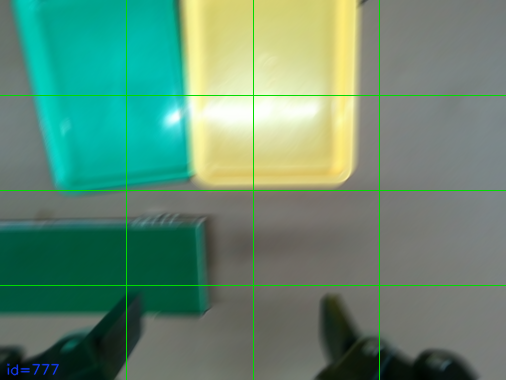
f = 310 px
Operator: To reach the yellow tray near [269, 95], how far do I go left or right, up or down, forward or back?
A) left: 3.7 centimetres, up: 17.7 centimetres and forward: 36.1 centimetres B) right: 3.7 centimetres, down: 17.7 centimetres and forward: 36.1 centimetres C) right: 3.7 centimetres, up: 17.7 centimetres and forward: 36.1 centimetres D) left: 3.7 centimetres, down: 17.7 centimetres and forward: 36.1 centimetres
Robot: C
